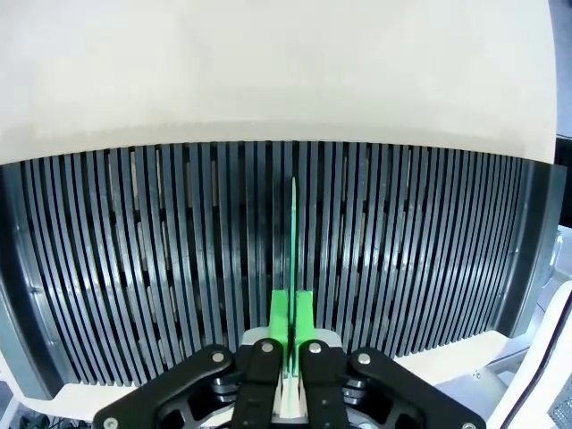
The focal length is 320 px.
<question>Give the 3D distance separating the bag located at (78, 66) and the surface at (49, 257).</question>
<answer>Not in view</answer>
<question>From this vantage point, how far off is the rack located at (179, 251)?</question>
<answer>190 millimeters</answer>
